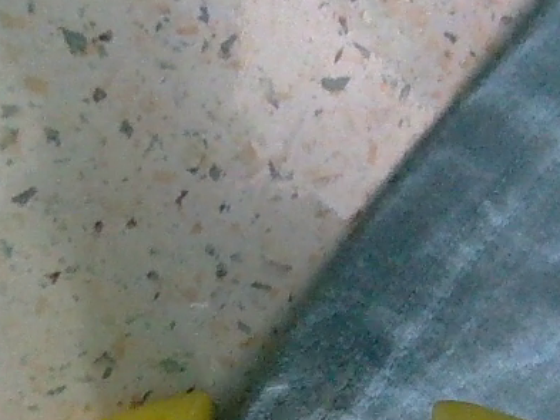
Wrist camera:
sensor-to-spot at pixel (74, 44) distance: 7.5 centimeters
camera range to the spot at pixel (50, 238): 8.0 centimeters
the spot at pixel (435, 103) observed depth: 8.9 centimeters
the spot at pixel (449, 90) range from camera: 8.9 centimeters
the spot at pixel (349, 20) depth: 8.2 centimeters
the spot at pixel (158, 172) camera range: 8.1 centimeters
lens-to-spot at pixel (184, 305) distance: 8.7 centimeters
